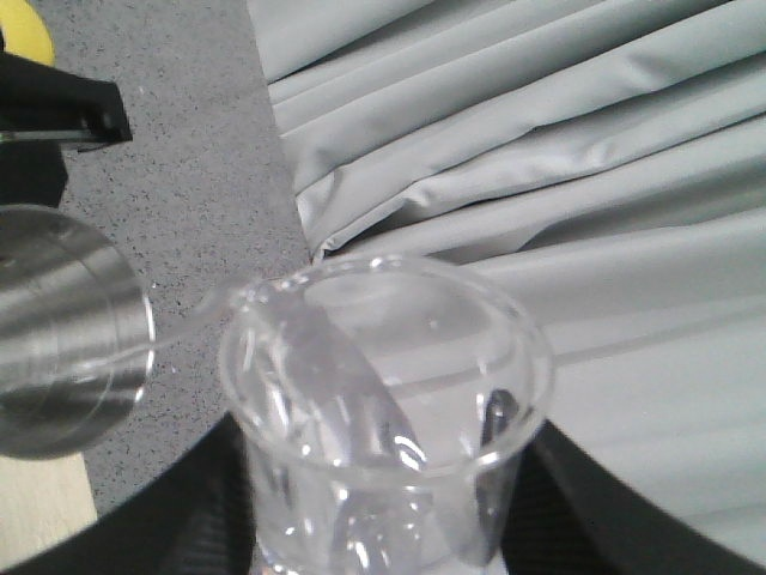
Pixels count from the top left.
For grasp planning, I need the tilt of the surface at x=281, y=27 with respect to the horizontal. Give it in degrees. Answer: ~89 deg.
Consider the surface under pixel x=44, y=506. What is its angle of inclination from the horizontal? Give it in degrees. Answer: ~2 deg.
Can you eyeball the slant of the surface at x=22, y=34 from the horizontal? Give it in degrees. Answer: ~9 deg.
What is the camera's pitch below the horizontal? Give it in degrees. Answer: ~21 deg.
